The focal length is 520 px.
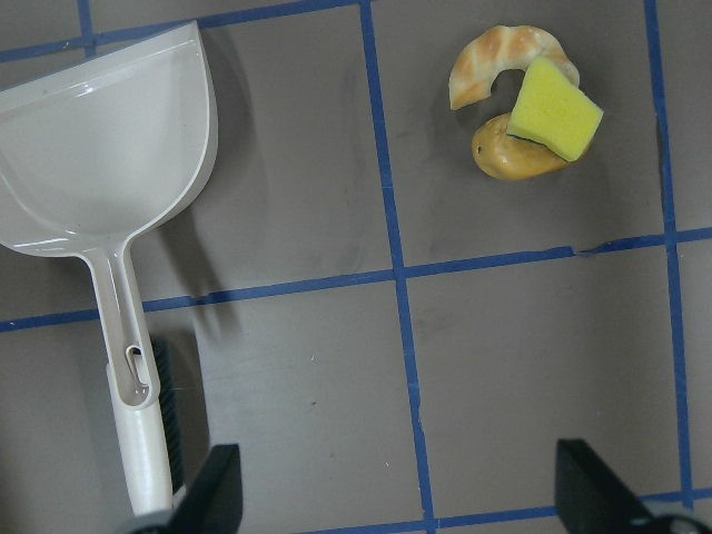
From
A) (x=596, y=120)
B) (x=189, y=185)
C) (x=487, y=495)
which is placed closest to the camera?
(x=596, y=120)

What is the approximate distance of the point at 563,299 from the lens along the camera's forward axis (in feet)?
1.497

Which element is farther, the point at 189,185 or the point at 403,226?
the point at 403,226

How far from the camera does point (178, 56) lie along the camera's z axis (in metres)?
0.437

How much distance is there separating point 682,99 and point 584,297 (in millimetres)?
185

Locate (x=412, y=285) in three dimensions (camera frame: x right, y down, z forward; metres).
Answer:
(0.049, 0.015, 0.459)

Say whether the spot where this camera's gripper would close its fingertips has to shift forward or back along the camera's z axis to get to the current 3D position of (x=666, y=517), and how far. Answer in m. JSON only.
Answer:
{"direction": "back", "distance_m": 0.057}

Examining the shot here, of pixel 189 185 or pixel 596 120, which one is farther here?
pixel 189 185

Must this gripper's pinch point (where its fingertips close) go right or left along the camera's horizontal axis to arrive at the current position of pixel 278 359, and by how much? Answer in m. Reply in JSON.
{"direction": "left", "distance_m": 0.084}

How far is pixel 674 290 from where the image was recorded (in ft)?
1.482

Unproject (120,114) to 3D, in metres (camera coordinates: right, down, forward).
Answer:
(-0.206, -0.135, 0.448)

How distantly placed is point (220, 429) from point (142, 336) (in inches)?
5.40

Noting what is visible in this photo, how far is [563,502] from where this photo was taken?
0.461 ft

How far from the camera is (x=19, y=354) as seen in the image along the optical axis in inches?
18.88

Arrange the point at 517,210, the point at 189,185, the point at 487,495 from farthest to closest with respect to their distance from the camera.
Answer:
the point at 487,495
the point at 517,210
the point at 189,185

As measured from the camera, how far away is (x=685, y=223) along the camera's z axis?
445mm

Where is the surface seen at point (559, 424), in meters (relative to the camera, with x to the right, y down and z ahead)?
(0.183, 0.142, 0.469)

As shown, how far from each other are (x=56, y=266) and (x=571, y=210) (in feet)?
1.516

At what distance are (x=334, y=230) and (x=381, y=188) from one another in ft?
0.181

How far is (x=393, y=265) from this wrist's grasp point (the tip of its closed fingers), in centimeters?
30.4

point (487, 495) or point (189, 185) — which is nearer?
point (189, 185)

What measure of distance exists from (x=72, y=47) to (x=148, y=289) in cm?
22.0

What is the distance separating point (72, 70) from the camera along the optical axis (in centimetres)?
44.4

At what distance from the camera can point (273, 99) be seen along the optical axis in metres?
0.444

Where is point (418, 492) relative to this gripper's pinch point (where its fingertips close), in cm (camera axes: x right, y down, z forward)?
(4.5, 15.1, 32.1)

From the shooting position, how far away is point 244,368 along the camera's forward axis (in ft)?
1.553

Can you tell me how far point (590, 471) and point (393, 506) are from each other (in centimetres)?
40.0
